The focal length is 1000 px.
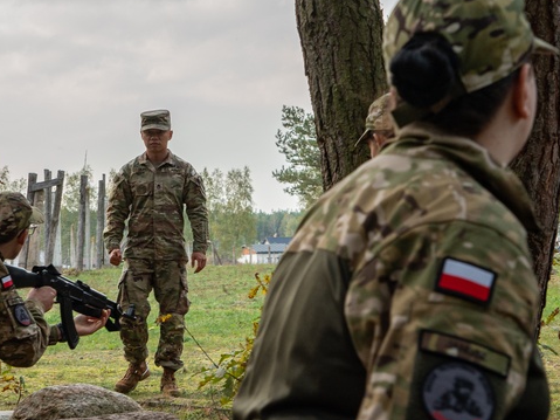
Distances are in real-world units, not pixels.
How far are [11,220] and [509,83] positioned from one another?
378 cm

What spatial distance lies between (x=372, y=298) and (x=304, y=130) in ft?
138

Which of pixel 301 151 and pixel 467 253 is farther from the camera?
pixel 301 151

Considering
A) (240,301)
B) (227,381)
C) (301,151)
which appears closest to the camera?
(227,381)

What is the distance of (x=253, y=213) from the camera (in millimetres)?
59644

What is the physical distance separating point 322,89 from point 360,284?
3.17m

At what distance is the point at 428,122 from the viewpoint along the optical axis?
1.78 m

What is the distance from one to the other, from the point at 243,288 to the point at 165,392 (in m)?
15.8

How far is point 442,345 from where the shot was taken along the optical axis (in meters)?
1.49

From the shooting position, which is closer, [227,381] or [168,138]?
[227,381]

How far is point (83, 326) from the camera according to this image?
5927mm

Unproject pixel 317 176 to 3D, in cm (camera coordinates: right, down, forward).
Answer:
(157, -144, 4281)

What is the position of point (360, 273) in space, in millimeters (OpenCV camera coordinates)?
(128, 101, 1611)

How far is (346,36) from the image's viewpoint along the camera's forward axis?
4.67 meters

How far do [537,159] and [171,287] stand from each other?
5385 mm

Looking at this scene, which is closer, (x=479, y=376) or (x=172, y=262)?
(x=479, y=376)

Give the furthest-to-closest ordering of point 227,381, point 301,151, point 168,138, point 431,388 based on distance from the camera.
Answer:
point 301,151 → point 168,138 → point 227,381 → point 431,388

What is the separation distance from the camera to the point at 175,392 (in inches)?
341

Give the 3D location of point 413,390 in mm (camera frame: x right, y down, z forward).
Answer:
(195, 265, 1487)

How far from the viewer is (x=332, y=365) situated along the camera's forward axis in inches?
64.8

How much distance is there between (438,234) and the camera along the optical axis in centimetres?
156

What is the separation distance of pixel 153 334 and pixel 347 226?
14.3 m

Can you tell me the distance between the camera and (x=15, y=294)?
16.6ft
